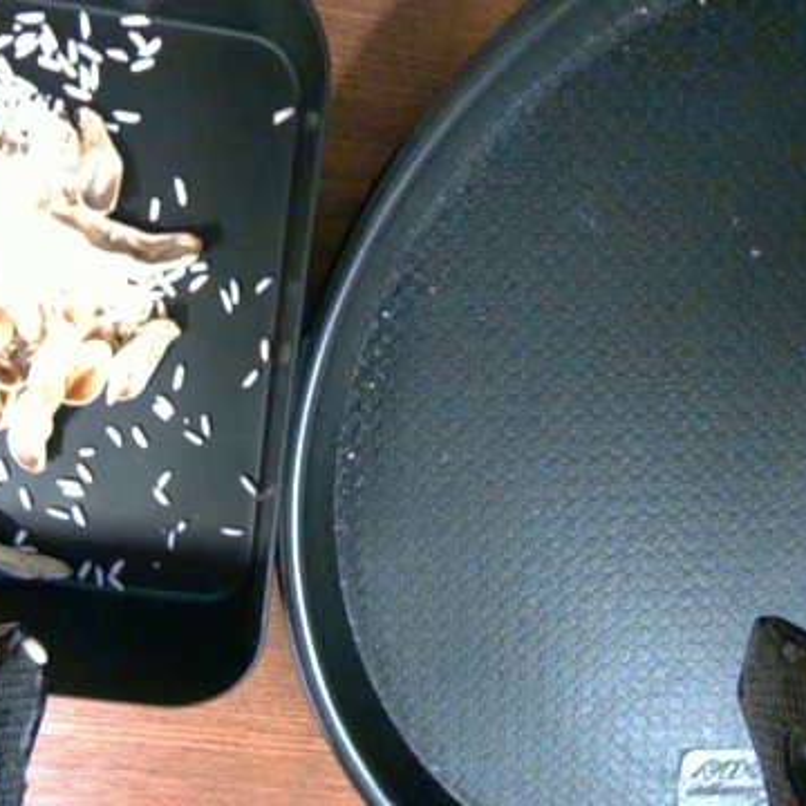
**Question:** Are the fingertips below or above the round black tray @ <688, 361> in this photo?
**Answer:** Below

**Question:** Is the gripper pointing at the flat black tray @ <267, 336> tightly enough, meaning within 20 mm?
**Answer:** No

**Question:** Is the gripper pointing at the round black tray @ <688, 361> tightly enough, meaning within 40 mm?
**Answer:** No

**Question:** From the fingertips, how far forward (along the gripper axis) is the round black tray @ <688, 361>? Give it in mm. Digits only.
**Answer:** 130

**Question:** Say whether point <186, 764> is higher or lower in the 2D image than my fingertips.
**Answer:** Lower

